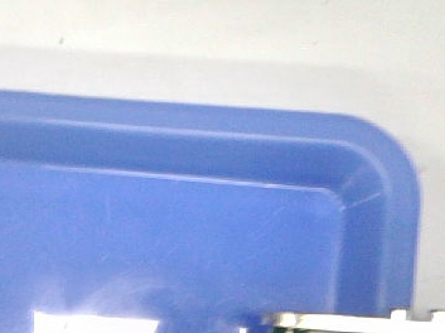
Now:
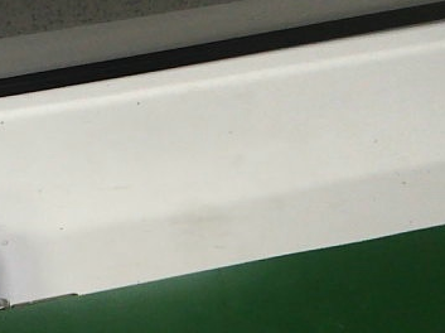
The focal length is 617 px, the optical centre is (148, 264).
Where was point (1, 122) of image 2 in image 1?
out of view
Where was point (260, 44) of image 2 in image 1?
out of view
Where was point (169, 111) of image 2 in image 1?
out of view
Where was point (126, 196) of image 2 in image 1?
out of view
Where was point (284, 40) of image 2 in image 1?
out of view
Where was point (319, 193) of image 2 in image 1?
out of view
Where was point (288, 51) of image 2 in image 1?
out of view
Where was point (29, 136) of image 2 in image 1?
out of view
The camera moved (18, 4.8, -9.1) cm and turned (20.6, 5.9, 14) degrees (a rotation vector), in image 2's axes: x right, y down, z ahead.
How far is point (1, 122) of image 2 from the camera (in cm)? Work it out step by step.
Same point in image 1: out of view, so can't triangulate
Depth ≈ 42.4 cm
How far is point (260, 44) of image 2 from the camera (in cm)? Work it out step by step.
Same point in image 1: out of view, so can't triangulate
Depth ≈ 44.6 cm
